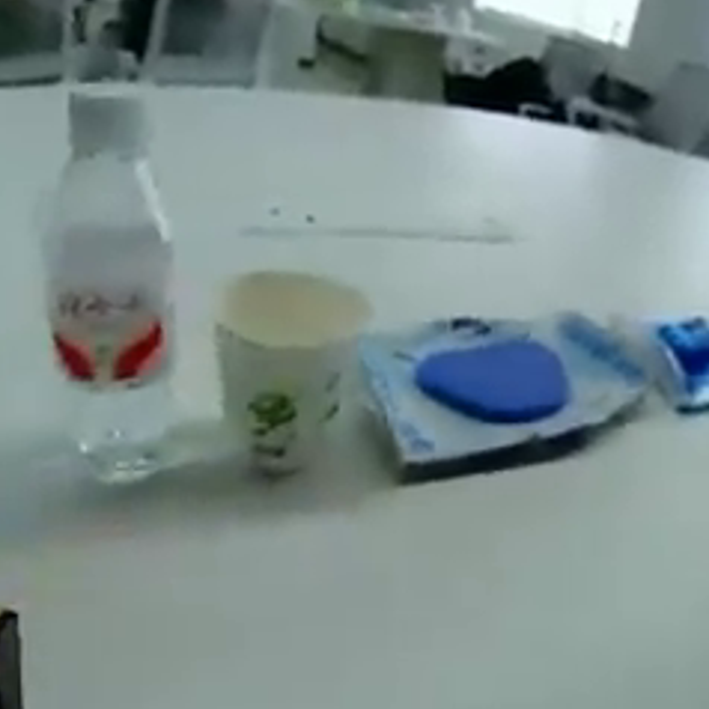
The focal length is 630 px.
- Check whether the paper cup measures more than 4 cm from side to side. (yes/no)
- Yes.
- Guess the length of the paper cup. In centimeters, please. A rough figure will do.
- 9 cm.
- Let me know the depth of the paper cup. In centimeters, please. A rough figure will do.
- 29 cm.
